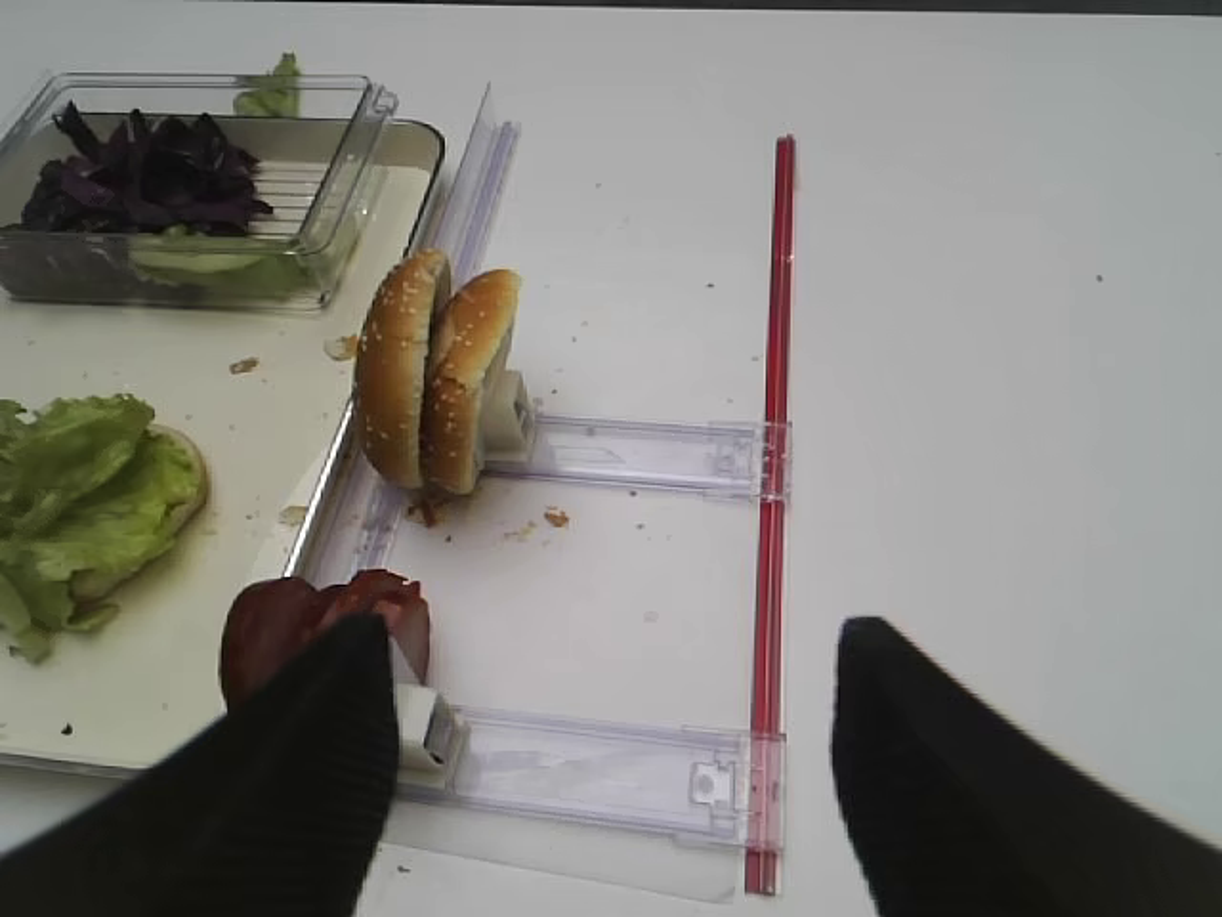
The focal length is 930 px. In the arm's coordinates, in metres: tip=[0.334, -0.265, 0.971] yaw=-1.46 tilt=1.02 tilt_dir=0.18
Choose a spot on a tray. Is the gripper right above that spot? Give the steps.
Tray: at (134, 688)
Where the gripper would land: below the picture
Offset right in the picture ≈ -0.205 m
Offset up in the picture ≈ 0.088 m
Picture right, in the arm's axes = (cos(yaw), sin(yaw)) = (cos(-1.46), sin(-1.46)) = (0.111, -0.994)
Picture up, in the arm's axes = (-sin(yaw), cos(yaw)) = (0.994, 0.111)
Move = offset right * picture right + offset up * picture up = -0.205 * (0.111, -0.994) + 0.088 * (0.994, 0.111) = (0.065, 0.214) m
New position = tip + move = (0.334, -0.265) + (0.065, 0.214) = (0.399, -0.051) m
Distance to move = sqrt(0.065^2 + 0.214^2) = 0.224 m
Lined up (within 0.02 m)? 0.224 >= 0.02, so no
